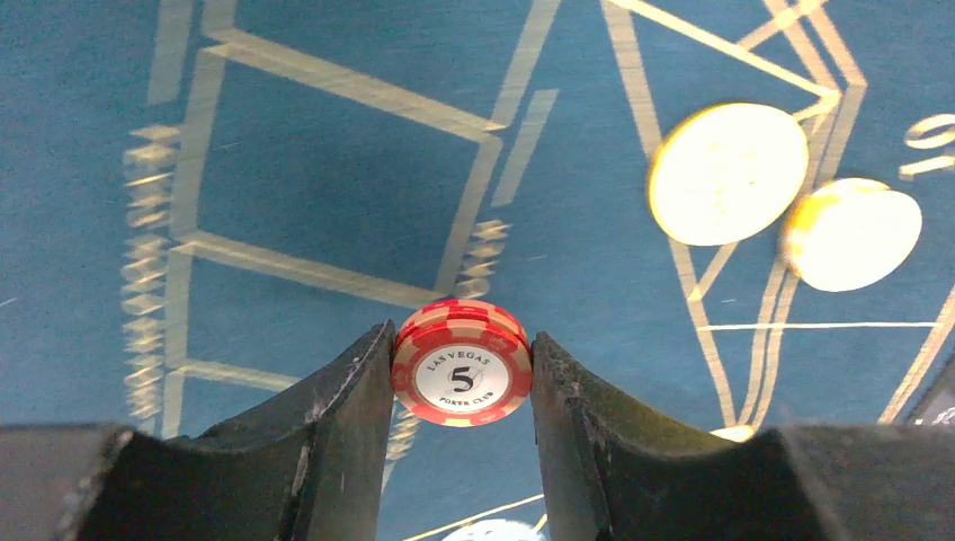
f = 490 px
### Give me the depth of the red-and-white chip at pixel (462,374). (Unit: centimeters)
about 13.7 centimetres

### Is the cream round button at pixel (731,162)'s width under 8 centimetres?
yes

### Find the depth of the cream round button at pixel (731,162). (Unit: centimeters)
about 16.6 centimetres

